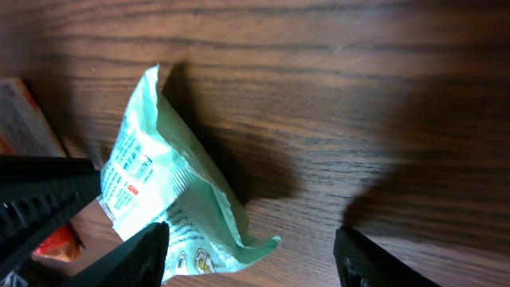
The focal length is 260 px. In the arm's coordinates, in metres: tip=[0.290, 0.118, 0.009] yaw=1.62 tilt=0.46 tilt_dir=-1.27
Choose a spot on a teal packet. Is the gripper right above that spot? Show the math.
Teal packet: pixel (165, 186)
Going straight down, the gripper lands at: (272, 202)
Gap right in the image ≈ -0.036 m
Gap up in the image ≈ 0.012 m
Image right, in the arm's axes = (cos(yaw), sin(yaw)) = (cos(1.62), sin(1.62)) = (-0.049, 0.999)
Image up, in the arm's axes = (-sin(yaw), cos(yaw)) = (-0.999, -0.049)
Move = gap right × image right + gap up × image up = -0.036 × (-0.049, 0.999) + 0.012 × (-0.999, -0.049) = (-0.010, -0.037) m
Target = tip + move = (0.290, 0.118) + (-0.010, -0.037) = (0.280, 0.081) m
Length of the move = √((-0.010)² + (-0.037)²) = 0.038 m
Lined up (within 0.02 m)? 0.038 ≥ 0.02, so no
